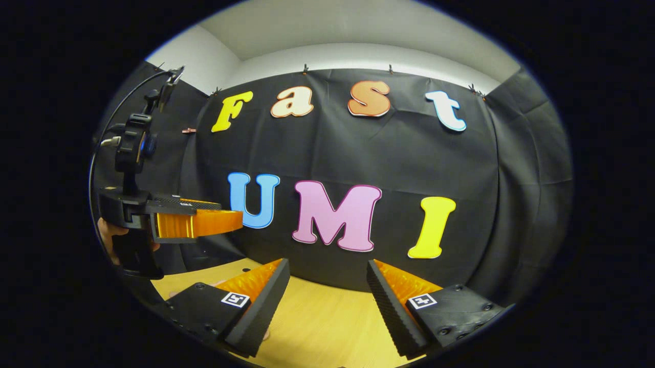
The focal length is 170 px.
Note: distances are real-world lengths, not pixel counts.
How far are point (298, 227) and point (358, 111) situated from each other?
0.66 meters

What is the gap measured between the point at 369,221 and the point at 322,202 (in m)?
0.21

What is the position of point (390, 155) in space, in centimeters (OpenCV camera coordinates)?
(24.6, -14.8, 60.7)

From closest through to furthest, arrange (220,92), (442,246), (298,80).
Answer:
(442,246) → (298,80) → (220,92)

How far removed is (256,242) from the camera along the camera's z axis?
2.642ft

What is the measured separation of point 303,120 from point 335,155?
272 mm

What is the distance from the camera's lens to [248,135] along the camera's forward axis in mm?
790

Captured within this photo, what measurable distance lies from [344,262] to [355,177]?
1.408ft

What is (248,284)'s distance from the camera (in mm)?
85

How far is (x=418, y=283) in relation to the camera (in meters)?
0.08

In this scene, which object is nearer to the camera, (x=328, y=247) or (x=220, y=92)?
(x=328, y=247)

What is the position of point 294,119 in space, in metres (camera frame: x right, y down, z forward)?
(-0.170, -0.393, 0.739)

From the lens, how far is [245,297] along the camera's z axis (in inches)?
2.45

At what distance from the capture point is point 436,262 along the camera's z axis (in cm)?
52.4

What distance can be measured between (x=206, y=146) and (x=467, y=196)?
156.9 centimetres

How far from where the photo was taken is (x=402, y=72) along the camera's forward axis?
612 millimetres

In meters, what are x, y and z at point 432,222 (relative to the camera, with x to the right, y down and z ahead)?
(0.413, 0.154, 0.541)

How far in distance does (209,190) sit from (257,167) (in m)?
0.45

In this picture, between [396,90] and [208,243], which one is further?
[208,243]

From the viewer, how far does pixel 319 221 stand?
67.3 centimetres

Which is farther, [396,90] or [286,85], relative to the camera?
[286,85]

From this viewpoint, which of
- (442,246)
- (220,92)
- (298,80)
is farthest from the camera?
(220,92)

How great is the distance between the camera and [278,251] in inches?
30.21
